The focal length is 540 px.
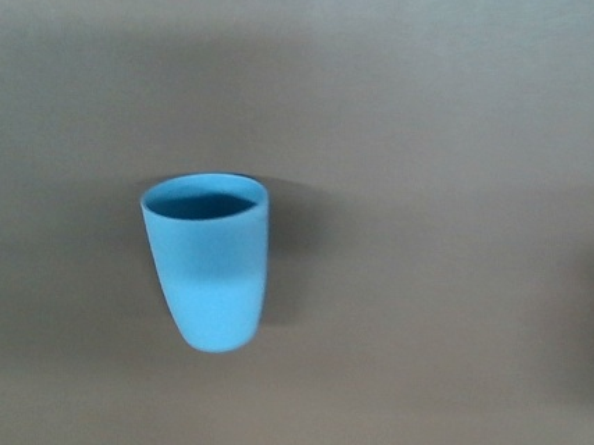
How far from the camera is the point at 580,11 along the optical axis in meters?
0.32

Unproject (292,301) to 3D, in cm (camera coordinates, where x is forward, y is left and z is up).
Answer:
(40.6, 0.3, -6.0)

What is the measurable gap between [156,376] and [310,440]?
143 mm

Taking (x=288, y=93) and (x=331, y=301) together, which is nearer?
(x=288, y=93)

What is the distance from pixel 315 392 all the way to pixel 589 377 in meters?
0.22

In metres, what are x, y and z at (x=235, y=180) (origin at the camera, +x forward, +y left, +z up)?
(0.370, 0.041, 0.028)

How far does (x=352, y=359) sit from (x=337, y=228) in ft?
0.37

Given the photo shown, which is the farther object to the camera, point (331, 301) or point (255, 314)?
point (331, 301)

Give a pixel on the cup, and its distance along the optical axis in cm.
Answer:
[207, 260], 32.2 cm

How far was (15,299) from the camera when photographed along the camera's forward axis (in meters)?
0.42

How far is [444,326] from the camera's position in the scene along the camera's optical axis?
1.328ft

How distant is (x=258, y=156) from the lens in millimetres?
368

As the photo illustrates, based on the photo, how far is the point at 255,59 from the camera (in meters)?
0.34

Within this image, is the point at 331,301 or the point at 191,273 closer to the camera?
the point at 191,273

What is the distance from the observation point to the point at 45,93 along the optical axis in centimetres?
36.3

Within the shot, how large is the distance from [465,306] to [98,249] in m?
0.28

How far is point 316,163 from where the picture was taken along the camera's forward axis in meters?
0.37

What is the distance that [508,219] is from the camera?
369 mm
